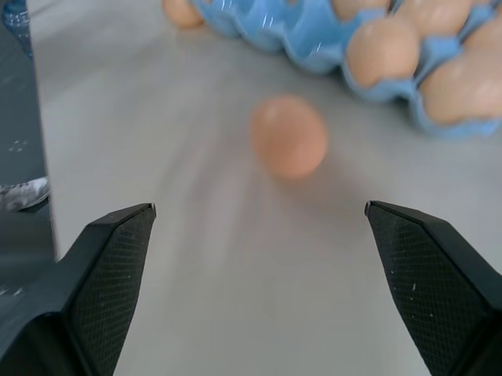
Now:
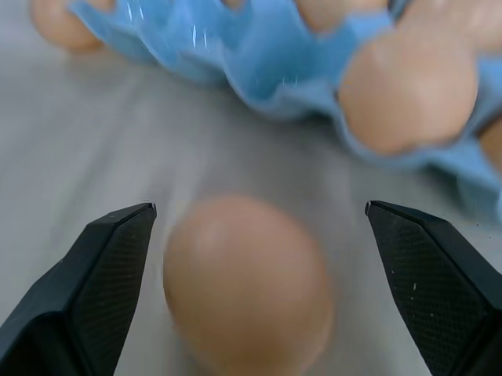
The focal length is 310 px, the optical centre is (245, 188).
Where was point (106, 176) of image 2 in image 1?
[205, 101]
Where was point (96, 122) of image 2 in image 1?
[197, 72]
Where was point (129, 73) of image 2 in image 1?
[217, 44]
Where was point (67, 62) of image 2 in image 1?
[176, 35]
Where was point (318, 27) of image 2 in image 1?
[343, 17]
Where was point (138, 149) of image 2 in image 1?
[224, 88]
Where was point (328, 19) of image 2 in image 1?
[349, 12]
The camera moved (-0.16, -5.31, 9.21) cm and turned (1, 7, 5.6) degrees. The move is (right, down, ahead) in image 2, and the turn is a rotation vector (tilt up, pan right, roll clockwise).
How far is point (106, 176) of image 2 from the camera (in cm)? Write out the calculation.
Match in image 1: (205, 101)
Lens distortion: small
Corrected for the turn = (205, 101) rotated by (-1, -7, -5.6) degrees = (158, 111)
Disparity in y = 111 - 176 = -65 px
Pixels from centre = 111 - 188 = -77 px
Depth = (focal length × move down - pixels from centre × move ahead) / disparity = (310 × (-5.31) - (-77) × 9.21) / (-65) = (-1646.1 - (-709.17)) / (-65) = -936.93 / (-65) = 14.4 cm
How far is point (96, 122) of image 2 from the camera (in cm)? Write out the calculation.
Match in image 1: (197, 72)
Lens distortion: small
Corrected for the turn = (197, 72) rotated by (-1, -7, -5.6) degrees = (147, 82)
Disparity in x = 147 - 96 = 51 px
Pixels from centre = 147 - 245 = -98 px
Depth = (focal length × move right - pixels from centre × move ahead) / disparity = (310 × (-0.16) - (-98) × 9.21) / 51 = (-49.6 - (-902.58)) / 51 = 852.98 / 51 = 16.7 cm
